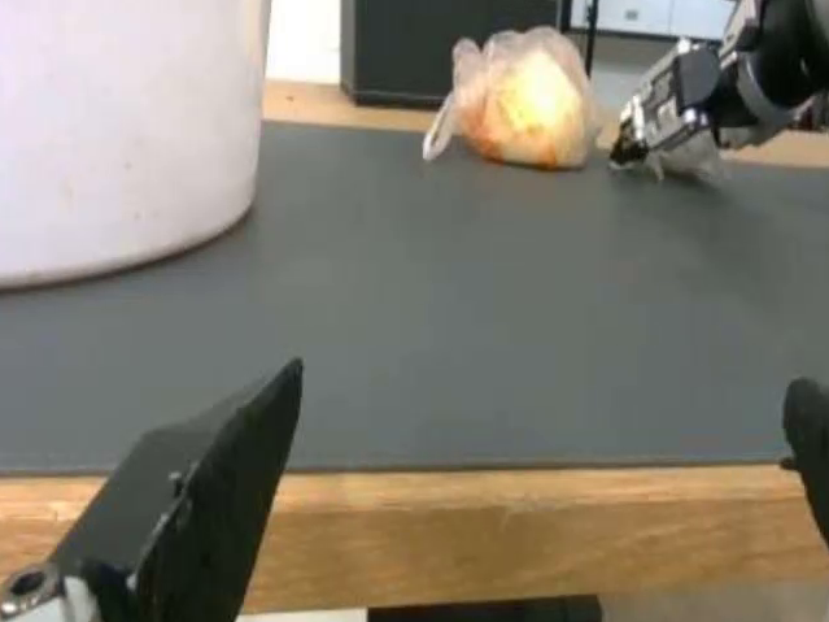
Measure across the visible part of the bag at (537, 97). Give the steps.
Actual size ≈ 9.9 cm
Edge pixels: (451, 91), (594, 101)
Size in pixels = √((594 − 451)² + (101 − 91)²) = 143 px
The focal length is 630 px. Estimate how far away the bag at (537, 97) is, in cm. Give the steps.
Depth = focal length × actual size ÷ size in pixels = 630 × 9.9 ÷ 143 = 43.6 cm
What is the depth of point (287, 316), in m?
0.202
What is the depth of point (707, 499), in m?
0.150
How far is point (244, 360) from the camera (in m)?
0.176
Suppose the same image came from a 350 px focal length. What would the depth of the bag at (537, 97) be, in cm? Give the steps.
Depth = focal length × actual size ÷ size in pixels = 350 × 9.9 ÷ 143 = 24.2 cm
